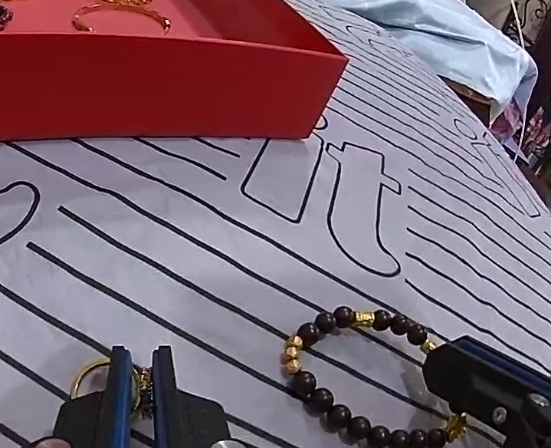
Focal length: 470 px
Prompt: Identify the one closer to the camera: the point at (300,302) or the point at (258,373).
Response: the point at (258,373)

Prompt: whats closer to the camera the point at (463,60) or the point at (218,169)
Response: the point at (218,169)

Prompt: Less than 40cm from the camera: is that where the point at (276,255) is? Answer yes or no.
Response: yes

